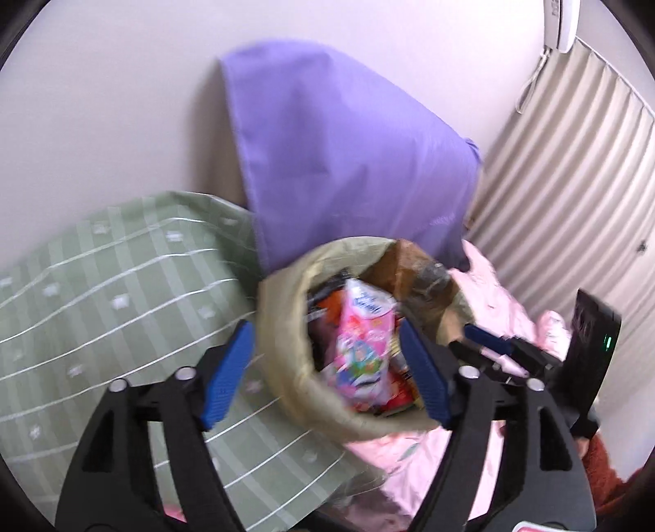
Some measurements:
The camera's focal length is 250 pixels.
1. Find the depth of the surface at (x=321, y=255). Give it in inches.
9.7
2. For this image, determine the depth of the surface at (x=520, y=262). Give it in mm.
1466
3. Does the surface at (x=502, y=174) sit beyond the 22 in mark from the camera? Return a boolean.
true
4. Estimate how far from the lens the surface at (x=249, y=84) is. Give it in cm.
21.3
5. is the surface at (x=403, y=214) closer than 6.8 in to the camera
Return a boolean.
false
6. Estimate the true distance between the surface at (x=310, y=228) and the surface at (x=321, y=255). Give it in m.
0.073
